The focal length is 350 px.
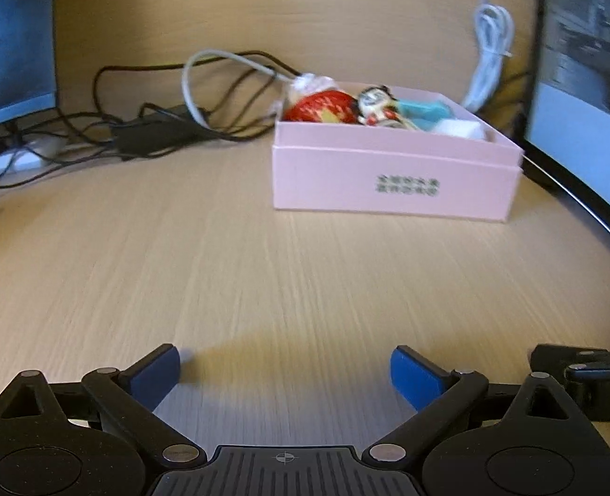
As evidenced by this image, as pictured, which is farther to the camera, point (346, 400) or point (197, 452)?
point (346, 400)

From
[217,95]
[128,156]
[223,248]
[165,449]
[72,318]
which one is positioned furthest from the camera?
[217,95]

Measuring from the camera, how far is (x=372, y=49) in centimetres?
37.7

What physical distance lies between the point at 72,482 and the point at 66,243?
22.7 centimetres

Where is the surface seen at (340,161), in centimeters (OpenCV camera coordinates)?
(2.5, -5.8, 23.3)

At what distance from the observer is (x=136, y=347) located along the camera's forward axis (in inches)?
5.99

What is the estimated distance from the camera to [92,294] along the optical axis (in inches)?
7.04

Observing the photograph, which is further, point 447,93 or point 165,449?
point 447,93

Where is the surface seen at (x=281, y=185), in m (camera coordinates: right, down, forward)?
(-0.016, -0.044, 0.246)

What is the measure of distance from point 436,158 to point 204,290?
17.2 centimetres

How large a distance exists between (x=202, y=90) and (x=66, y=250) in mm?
270

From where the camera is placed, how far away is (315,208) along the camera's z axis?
258 mm

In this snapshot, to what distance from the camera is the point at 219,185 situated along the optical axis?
28.9 cm

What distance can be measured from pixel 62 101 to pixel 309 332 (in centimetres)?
44.9

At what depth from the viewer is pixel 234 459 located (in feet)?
0.185

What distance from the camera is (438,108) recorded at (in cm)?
34.1

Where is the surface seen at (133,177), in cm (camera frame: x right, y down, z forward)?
(-16.2, -6.9, 30.4)

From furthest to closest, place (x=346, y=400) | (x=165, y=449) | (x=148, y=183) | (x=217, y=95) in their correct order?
(x=217, y=95)
(x=148, y=183)
(x=346, y=400)
(x=165, y=449)

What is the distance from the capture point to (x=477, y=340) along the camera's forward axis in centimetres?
16.3

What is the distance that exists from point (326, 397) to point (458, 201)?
181mm

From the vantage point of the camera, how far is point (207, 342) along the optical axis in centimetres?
15.9

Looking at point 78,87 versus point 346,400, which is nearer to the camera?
point 346,400

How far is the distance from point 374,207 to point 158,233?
0.511 feet
